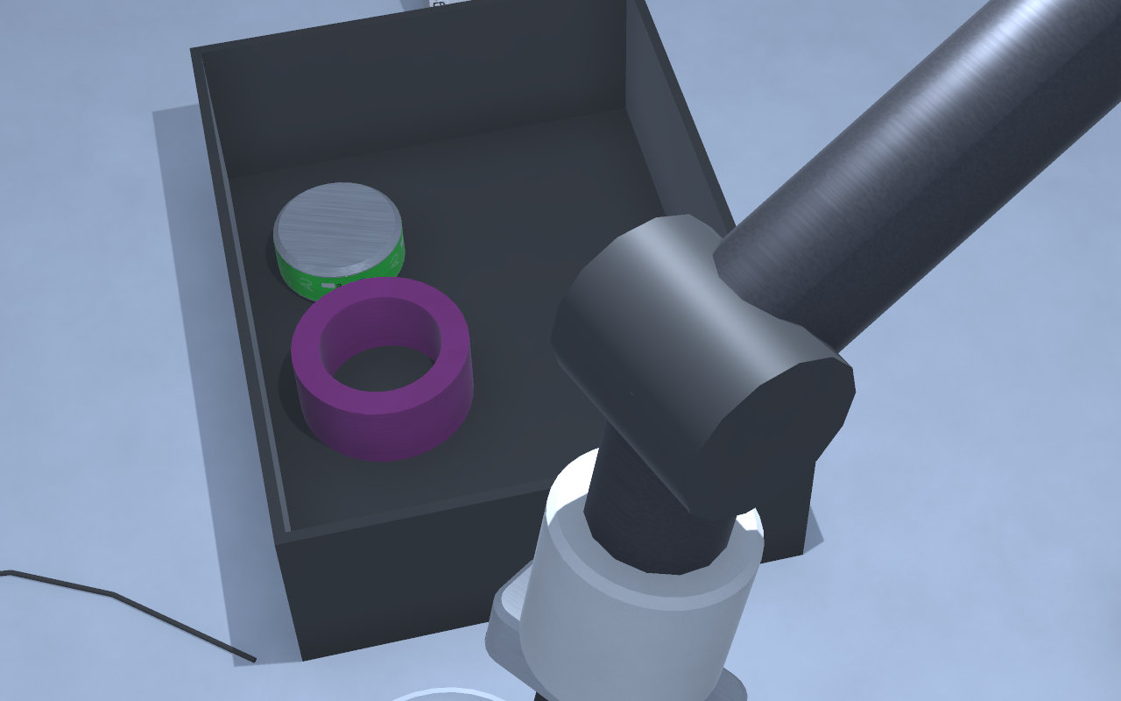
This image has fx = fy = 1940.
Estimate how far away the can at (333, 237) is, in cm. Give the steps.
Real size ≈ 8.5 cm
Endpoints: (277, 255), (401, 217)
Apparent size = √((401 − 277)² + (255 − 217)²) = 130 px
Distance from the camera = focal length × real size ÷ apparent size = 1940 × 8.5 ÷ 130 = 126.8 cm
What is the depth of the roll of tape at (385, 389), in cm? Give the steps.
Real size ≈ 12.0 cm
Endpoints: (370, 278), (396, 460)
Apparent size = √((396 − 370)² + (460 − 278)²) = 184 px
Distance from the camera = focal length × real size ÷ apparent size = 1940 × 12.0 ÷ 184 = 126.5 cm
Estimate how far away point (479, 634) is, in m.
1.122
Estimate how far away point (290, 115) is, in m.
1.324
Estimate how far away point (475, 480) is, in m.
1.187
